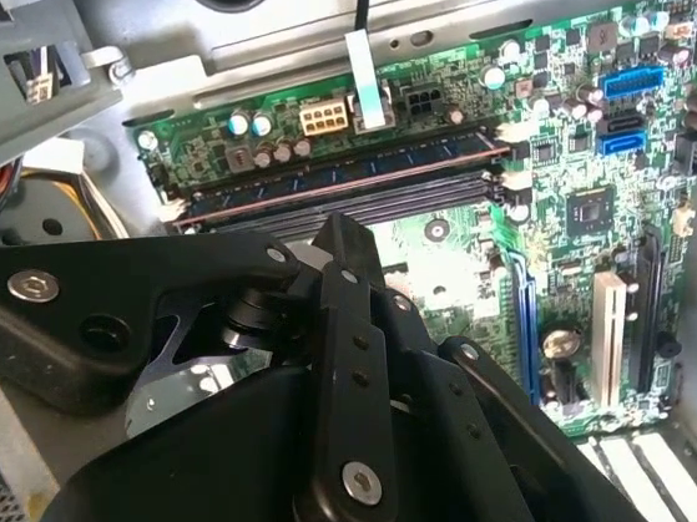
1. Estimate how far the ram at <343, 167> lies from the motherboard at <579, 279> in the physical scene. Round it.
0.14 m
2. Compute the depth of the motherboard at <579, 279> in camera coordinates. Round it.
0.25 m
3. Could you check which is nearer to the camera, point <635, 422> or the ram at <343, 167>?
the ram at <343, 167>
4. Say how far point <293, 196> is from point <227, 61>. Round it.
0.07 m
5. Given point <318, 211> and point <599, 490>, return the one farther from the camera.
point <318, 211>
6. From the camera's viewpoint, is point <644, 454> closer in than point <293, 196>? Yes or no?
no
